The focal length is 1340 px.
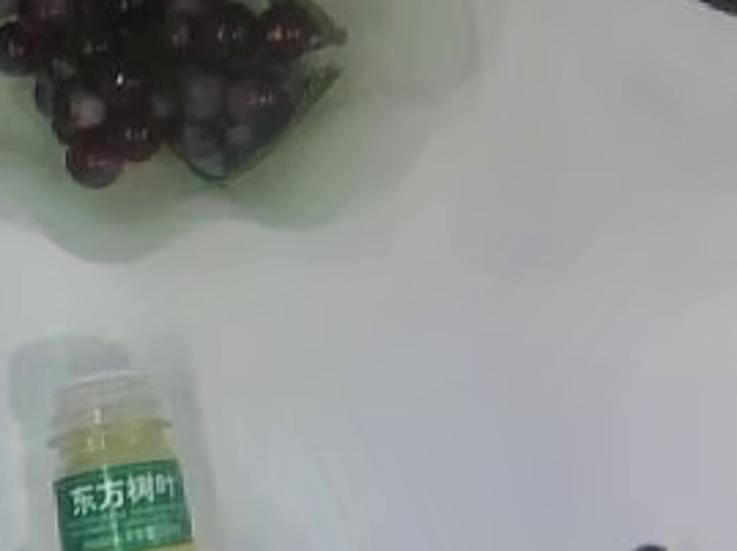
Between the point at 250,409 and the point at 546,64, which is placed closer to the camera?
the point at 250,409

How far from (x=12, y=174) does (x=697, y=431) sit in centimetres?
26.2

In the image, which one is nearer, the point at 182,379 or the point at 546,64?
the point at 182,379

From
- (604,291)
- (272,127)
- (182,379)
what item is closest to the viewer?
(272,127)

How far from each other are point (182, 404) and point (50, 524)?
0.198 ft

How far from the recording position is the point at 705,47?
1.775ft

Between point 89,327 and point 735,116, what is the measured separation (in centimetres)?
26.2

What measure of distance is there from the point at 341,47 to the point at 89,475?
17.4 cm

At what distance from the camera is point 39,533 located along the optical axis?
1.463ft

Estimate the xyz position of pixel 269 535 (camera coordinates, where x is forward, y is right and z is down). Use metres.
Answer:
(0.461, -0.034, 0.090)

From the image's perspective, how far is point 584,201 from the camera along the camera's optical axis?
51.5 centimetres

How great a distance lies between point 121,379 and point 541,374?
0.16m

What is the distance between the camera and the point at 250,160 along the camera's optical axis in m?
0.43

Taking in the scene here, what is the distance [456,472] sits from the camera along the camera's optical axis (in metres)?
0.48

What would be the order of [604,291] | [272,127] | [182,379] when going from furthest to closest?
[604,291], [182,379], [272,127]

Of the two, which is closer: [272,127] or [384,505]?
[272,127]

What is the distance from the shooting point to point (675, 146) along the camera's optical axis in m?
0.53

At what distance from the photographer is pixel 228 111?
0.43 meters

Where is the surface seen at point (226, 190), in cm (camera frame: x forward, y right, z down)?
(44.5, -4.7, -2.8)

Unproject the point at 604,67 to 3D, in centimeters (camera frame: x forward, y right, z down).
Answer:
(53.0, 9.1, -8.0)

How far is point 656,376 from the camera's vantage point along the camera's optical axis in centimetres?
50.3

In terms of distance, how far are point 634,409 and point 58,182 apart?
0.22 metres

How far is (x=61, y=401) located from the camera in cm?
41.6
